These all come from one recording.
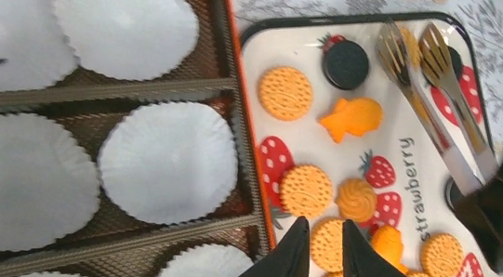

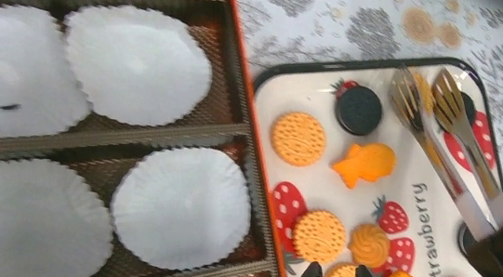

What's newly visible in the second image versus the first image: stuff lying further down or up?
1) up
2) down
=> 1) up
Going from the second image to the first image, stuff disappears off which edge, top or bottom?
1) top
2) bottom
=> 1) top
